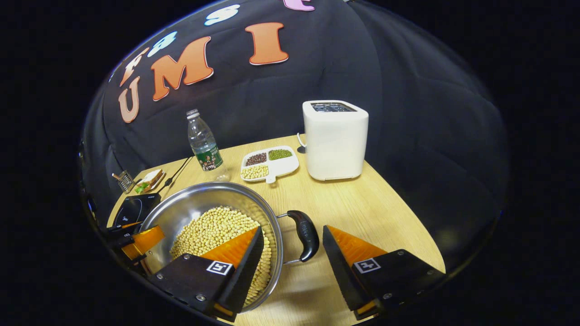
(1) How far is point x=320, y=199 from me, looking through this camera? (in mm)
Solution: 264
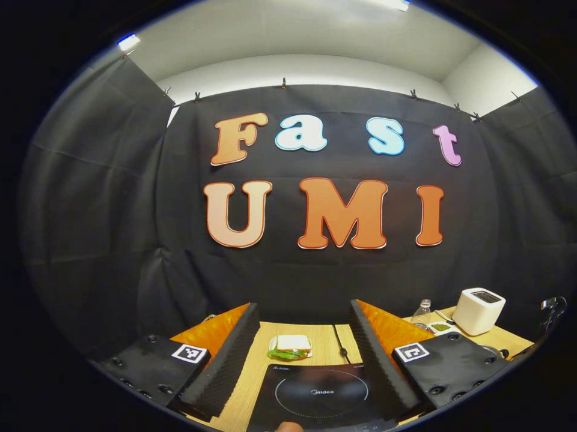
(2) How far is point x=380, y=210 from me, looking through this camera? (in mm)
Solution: 749
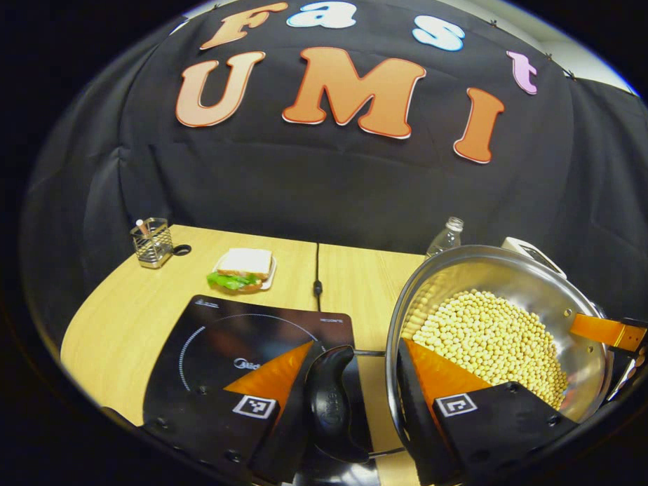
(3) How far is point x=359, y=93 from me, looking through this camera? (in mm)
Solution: 503
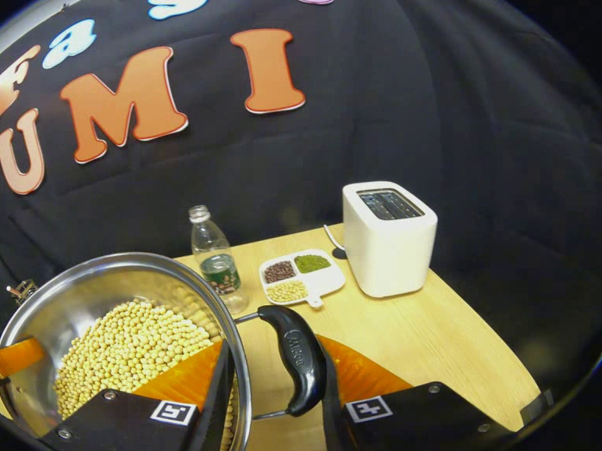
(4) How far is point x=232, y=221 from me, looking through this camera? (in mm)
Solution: 737
